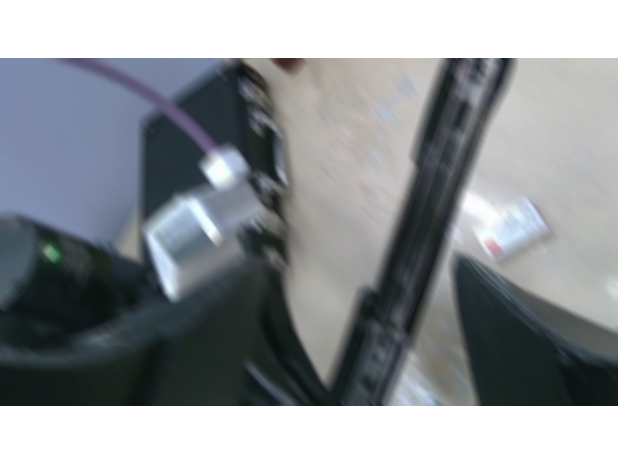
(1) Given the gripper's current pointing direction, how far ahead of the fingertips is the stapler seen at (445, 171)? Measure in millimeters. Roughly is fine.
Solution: 49 millimetres.
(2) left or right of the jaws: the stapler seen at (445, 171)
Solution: Right.
